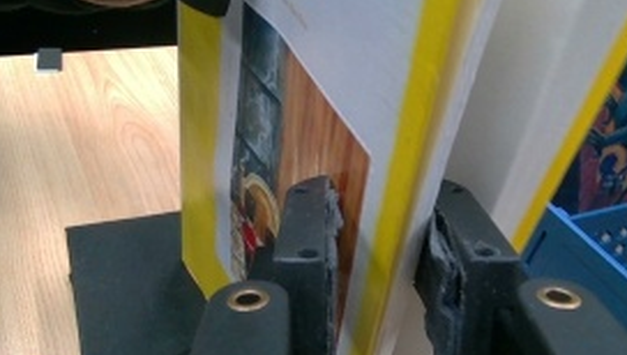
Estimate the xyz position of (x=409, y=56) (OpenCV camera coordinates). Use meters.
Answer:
(0.015, -0.018, 0.075)

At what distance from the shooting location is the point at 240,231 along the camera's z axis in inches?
7.25

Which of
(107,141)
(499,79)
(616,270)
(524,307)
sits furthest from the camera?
(107,141)

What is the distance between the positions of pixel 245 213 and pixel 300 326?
104 millimetres

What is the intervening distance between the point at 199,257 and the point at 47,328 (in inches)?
3.83

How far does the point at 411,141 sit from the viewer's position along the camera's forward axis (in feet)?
0.260

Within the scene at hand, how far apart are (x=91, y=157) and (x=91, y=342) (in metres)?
0.197

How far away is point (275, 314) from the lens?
6.5 cm

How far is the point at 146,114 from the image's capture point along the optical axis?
0.440 metres

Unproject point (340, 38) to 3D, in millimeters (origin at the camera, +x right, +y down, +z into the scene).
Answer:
(5, -25, 90)

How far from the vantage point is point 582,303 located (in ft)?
0.213

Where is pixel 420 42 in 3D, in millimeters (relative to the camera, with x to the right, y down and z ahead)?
(16, -20, 73)

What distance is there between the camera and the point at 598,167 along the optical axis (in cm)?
35.6

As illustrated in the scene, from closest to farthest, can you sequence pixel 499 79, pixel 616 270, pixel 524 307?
pixel 524 307
pixel 499 79
pixel 616 270

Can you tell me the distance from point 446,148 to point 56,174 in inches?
13.65

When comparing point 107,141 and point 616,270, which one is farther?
point 107,141

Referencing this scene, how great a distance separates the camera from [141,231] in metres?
0.275

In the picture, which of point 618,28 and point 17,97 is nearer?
point 618,28

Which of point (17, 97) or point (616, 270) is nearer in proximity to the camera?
point (616, 270)

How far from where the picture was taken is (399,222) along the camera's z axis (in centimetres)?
8.6

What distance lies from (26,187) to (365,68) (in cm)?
33.0

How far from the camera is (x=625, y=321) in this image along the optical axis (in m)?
0.223

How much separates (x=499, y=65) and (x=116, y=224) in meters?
0.241
